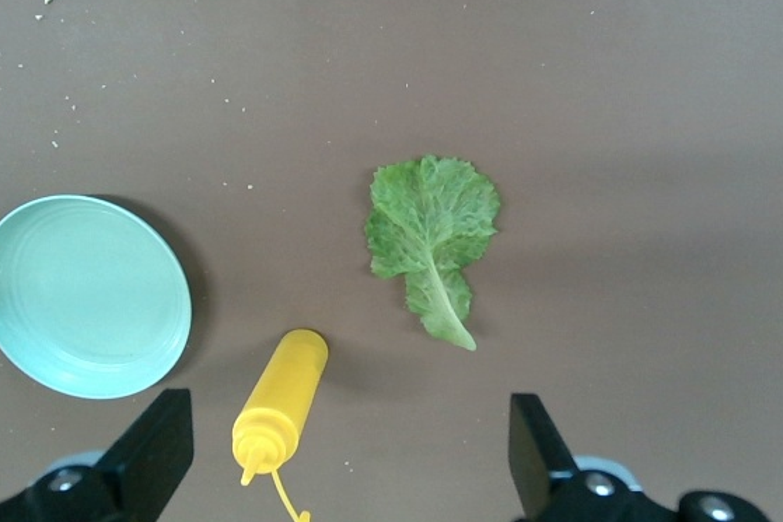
1. Say the depth of the yellow squeeze bottle.
[a] 17.9 cm [b] 36.6 cm [c] 25.6 cm
[b]
2. What two moves in the plane at right angles to the fingers would put the TCP in line with the yellow squeeze bottle?
[a] 7.1 cm right; 11.3 cm down [b] 7.1 cm left; 11.3 cm up [c] 7.1 cm left; 11.3 cm down [d] 7.1 cm right; 11.3 cm up
[c]
3. How far is the lettuce leaf in front of your fingers, counting only the direction they point?
[a] 2.9 cm [b] 6.3 cm [c] 29.9 cm [d] 13.7 cm
[c]
4. does the tool need to go right to center on the mint-green plate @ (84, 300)
[a] No [b] Yes
[a]
5. how much left or right till im lined up with the lettuce leaf
[a] 4.7 cm left [b] 4.7 cm right
[b]
